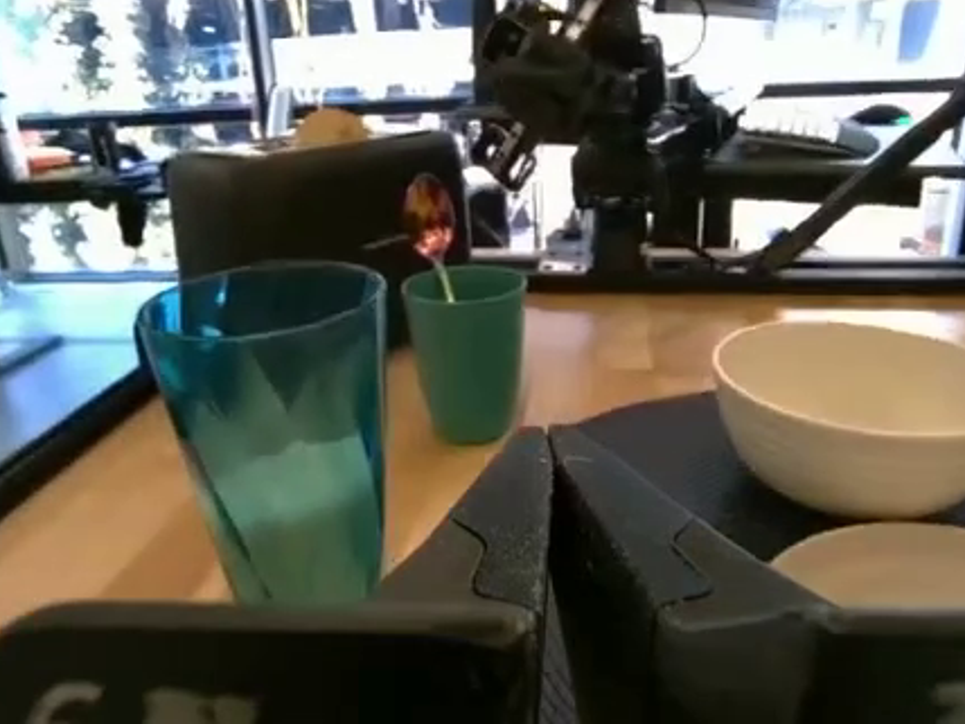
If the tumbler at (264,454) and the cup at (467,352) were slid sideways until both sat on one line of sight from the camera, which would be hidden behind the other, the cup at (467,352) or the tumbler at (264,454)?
the cup
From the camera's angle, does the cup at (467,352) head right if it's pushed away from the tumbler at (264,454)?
yes
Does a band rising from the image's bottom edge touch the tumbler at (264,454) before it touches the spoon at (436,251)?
yes
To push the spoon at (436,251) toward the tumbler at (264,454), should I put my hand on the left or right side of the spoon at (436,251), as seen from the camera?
right
